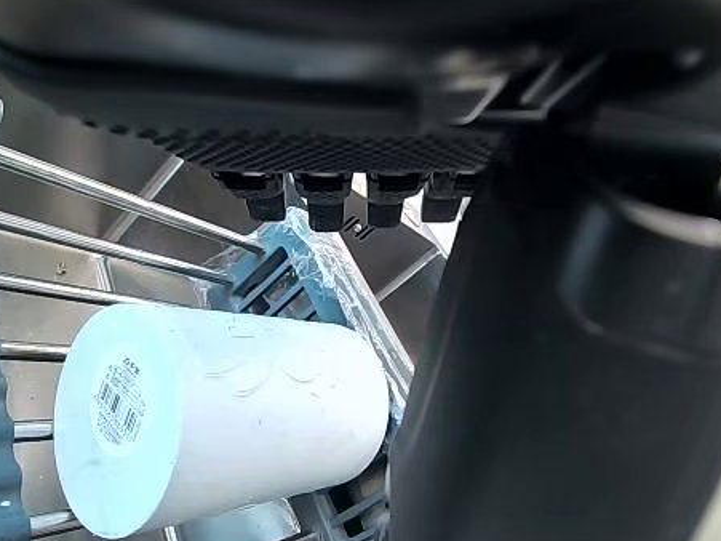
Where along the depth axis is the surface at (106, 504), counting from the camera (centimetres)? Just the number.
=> 15.0
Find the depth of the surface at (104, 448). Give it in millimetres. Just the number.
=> 157
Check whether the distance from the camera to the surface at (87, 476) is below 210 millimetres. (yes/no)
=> yes
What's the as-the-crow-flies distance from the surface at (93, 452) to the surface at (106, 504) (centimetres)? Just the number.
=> 1.9
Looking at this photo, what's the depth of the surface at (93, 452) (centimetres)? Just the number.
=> 16.0
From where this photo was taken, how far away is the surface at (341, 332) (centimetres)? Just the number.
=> 20.5
